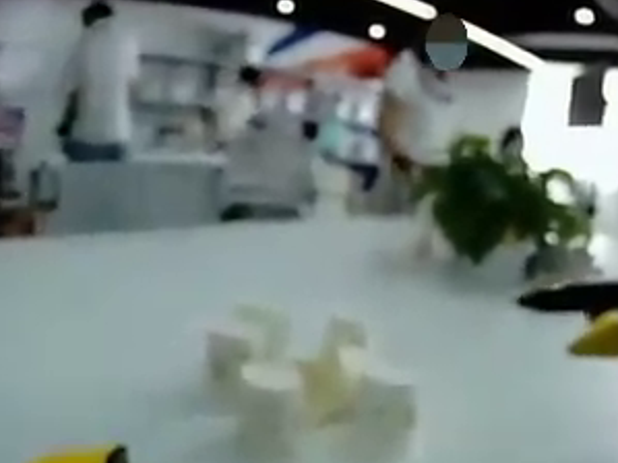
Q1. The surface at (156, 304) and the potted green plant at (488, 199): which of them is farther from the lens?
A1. The potted green plant at (488, 199)

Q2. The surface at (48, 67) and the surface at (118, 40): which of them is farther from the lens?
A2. The surface at (48, 67)

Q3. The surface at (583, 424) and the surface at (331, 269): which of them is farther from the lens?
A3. The surface at (331, 269)

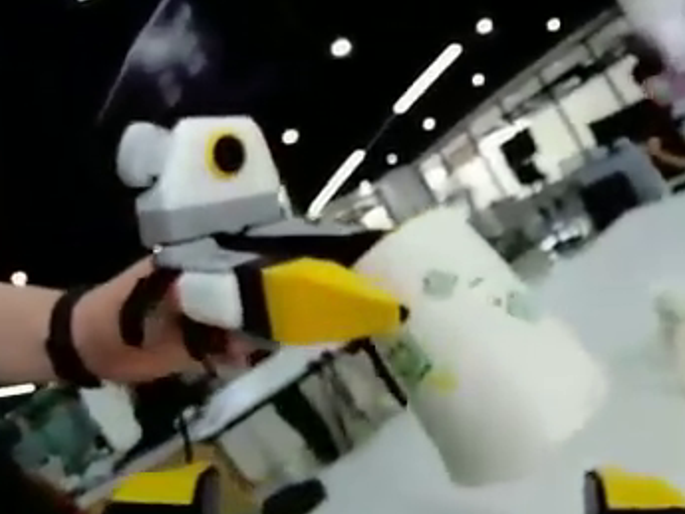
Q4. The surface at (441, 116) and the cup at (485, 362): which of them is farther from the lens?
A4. The surface at (441, 116)

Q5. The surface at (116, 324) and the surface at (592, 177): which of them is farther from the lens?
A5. The surface at (592, 177)

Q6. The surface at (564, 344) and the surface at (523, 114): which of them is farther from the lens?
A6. The surface at (523, 114)

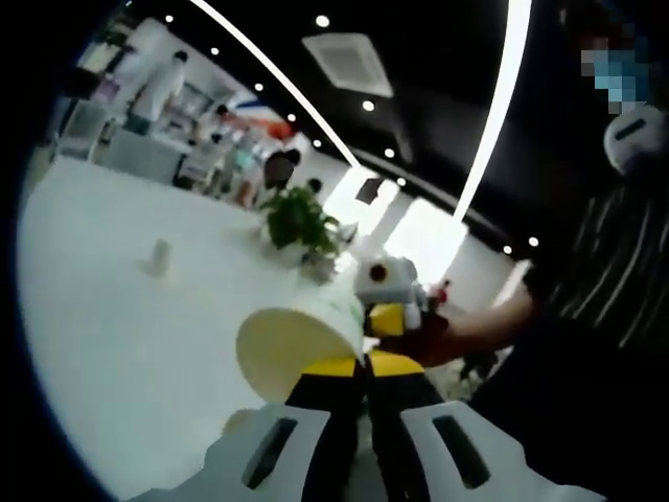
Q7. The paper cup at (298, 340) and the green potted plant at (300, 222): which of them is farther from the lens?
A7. The green potted plant

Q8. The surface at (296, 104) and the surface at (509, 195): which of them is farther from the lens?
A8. The surface at (296, 104)

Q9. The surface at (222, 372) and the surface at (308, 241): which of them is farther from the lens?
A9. The surface at (308, 241)

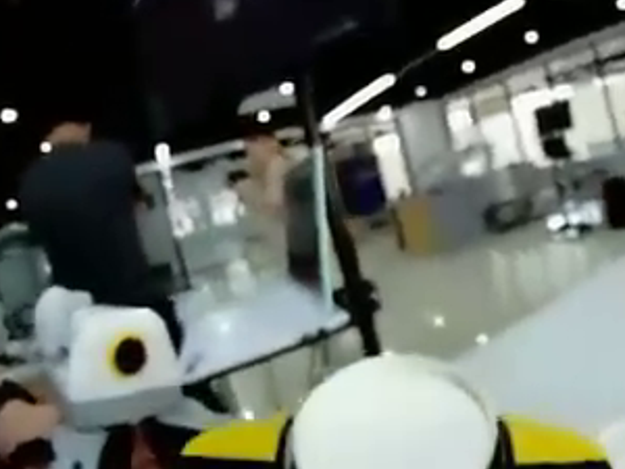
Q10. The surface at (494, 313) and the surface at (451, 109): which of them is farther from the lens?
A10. The surface at (451, 109)

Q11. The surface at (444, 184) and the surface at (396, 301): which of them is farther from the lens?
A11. The surface at (444, 184)

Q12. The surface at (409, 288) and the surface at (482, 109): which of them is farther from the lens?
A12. The surface at (482, 109)

